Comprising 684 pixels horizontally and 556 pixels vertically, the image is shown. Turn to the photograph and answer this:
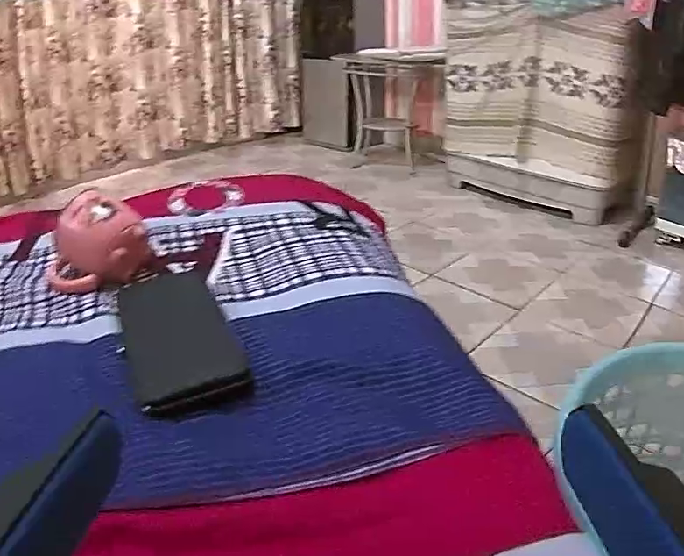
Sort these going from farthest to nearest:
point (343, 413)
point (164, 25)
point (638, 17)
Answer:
point (164, 25) → point (638, 17) → point (343, 413)

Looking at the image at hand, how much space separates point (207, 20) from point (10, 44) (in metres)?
1.059

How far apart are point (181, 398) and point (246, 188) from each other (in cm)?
34.4

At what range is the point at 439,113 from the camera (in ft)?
8.541

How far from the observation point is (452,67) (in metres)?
2.096

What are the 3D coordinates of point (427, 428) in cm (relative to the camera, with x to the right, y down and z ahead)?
(5.0, 8.9, 30.8)

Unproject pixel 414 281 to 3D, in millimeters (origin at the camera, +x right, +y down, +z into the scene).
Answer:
(209, 12, 1544)

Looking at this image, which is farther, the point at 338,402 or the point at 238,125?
the point at 238,125

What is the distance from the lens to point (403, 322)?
411mm

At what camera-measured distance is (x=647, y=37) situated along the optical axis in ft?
5.102

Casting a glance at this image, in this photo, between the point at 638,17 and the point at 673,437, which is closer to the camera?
the point at 673,437

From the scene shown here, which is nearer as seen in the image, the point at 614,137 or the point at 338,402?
the point at 338,402

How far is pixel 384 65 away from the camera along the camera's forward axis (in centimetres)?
255.0

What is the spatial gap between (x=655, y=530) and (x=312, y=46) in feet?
10.165

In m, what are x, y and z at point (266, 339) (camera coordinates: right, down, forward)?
(-0.055, 0.045, 0.389)

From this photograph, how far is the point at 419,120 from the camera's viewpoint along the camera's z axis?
2.708m

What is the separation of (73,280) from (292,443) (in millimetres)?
279

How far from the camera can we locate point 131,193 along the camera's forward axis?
7.531 feet

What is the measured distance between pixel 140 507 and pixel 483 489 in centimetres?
17.9

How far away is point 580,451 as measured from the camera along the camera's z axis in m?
0.097

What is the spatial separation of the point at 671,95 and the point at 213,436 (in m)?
1.777

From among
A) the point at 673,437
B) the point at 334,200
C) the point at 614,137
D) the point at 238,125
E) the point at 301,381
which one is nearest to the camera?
the point at 301,381

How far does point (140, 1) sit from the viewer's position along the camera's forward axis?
229.5 cm
